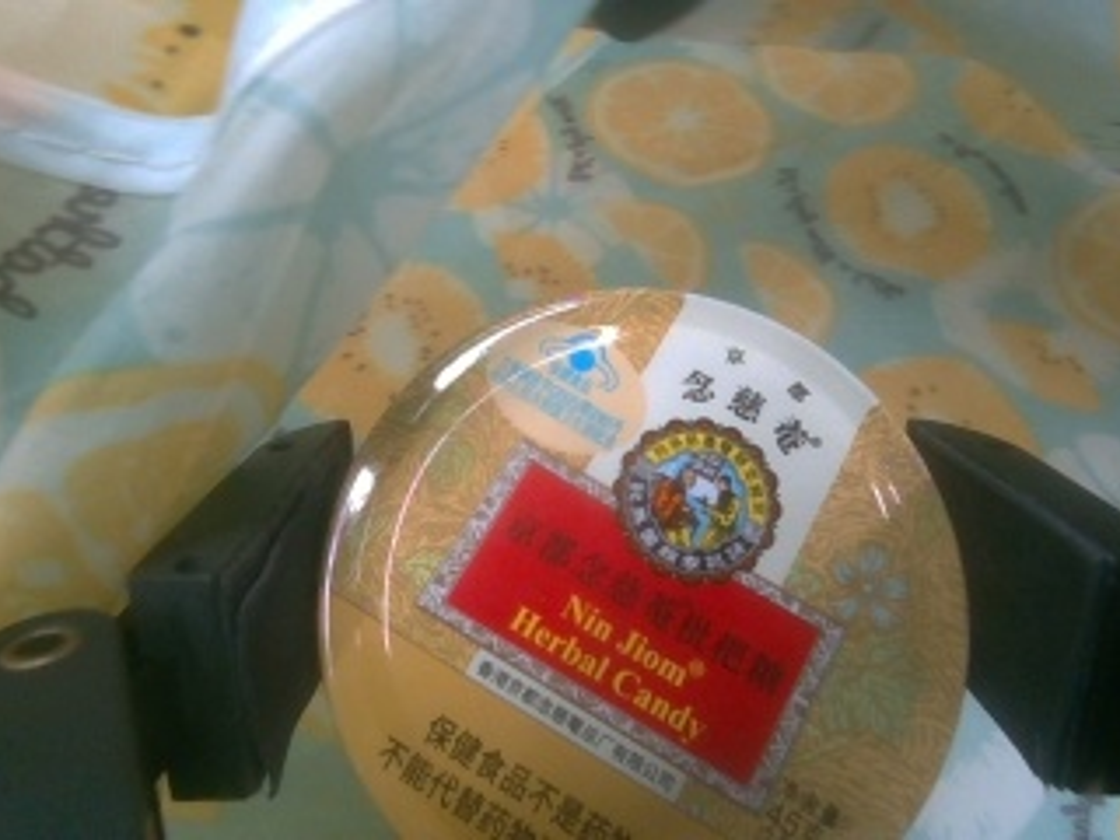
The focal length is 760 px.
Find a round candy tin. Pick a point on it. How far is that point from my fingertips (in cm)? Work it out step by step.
Where the fingertips would meet: at (618, 470), depth ≈ 11.4 cm
Round candy tin: at (649, 589), depth ≈ 7.2 cm
Forward = object depth - fingertip depth = 7.2 - 11.4 = -4.2 cm
Right of the fingertips ≈ -0.1 cm
Down from the fingertips ≈ 0.9 cm
Distance = sqrt(forward^2 + right^2 + down^2) = sqrt((-4.2)^2 + (-0.1)^2 + 0.9^2) = 4.3 cm
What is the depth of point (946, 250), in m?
0.19
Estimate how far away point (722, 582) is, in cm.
7.2
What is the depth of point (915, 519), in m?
0.07
